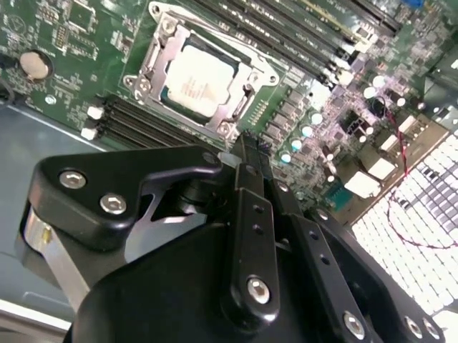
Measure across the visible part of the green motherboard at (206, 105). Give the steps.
Physical size ≈ 31.8 cm
Edges: (24, 105), (428, 105)
Apparent size = 428 - 24 = 404 px
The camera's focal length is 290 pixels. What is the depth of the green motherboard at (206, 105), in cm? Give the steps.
Depth = focal length · physical size / apparent size = 290 · 31.8 / 404 = 22.8 cm
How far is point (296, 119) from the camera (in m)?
0.23
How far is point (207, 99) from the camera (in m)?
0.21
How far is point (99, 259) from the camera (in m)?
0.07
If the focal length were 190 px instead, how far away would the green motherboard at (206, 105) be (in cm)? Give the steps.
Depth = focal length · physical size / apparent size = 190 · 31.8 / 404 = 15.0 cm
